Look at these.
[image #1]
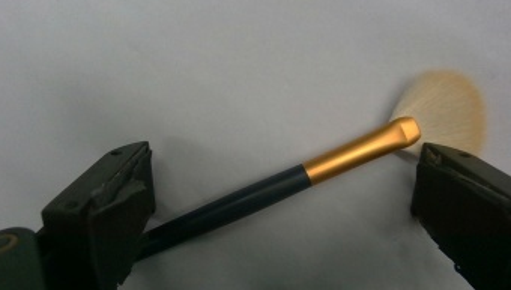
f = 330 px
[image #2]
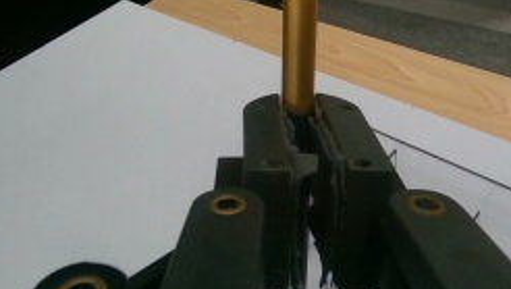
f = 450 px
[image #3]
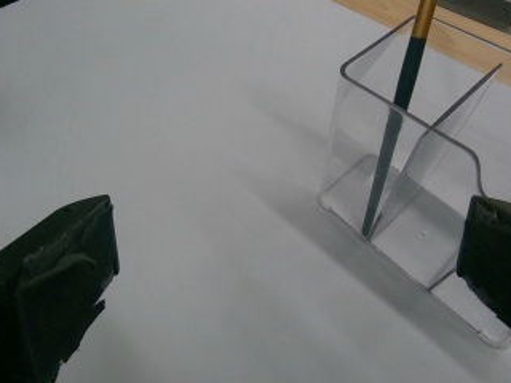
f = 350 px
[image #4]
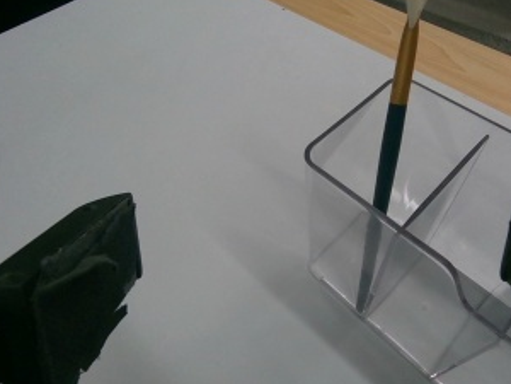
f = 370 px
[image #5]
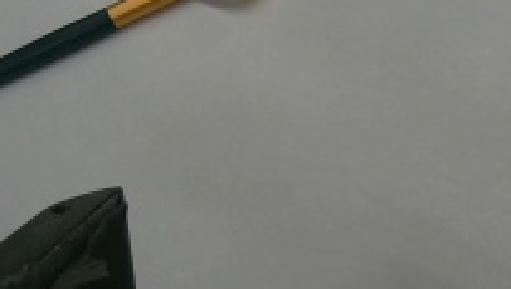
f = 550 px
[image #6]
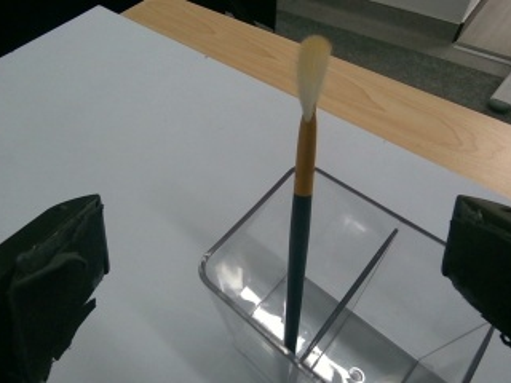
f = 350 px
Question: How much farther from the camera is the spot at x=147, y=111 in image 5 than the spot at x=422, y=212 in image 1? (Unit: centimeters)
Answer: 10.0

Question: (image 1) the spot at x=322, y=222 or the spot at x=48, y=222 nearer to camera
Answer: spot at x=48, y=222

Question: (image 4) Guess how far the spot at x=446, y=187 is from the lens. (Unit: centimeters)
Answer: 12.6

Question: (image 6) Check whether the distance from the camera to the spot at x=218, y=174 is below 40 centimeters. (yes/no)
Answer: Yes.

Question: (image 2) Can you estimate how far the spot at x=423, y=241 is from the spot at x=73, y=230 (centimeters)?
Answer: 30.9

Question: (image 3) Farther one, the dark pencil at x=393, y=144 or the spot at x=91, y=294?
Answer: dark pencil at x=393, y=144

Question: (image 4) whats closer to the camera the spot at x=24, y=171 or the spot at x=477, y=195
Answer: spot at x=477, y=195

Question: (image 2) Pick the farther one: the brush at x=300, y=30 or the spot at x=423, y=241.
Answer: brush at x=300, y=30

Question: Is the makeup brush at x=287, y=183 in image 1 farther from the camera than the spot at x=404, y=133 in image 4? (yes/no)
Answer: No.

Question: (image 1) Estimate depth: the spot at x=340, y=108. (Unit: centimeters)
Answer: 10.3

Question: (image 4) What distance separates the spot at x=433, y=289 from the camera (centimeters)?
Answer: 11.6

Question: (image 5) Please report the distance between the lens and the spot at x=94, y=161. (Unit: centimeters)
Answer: 18.2

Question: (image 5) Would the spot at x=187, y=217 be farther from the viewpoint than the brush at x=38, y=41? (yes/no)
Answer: No.

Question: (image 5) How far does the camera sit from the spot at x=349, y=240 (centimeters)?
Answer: 15.8

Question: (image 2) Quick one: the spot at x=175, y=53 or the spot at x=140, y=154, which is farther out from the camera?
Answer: spot at x=175, y=53

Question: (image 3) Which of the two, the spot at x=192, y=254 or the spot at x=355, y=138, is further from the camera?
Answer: spot at x=192, y=254

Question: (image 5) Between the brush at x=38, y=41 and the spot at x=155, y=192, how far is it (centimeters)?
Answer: 6.8

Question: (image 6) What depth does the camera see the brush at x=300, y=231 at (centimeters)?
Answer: 14.0

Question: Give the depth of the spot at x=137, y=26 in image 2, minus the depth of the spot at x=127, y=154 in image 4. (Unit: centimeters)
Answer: 23.7

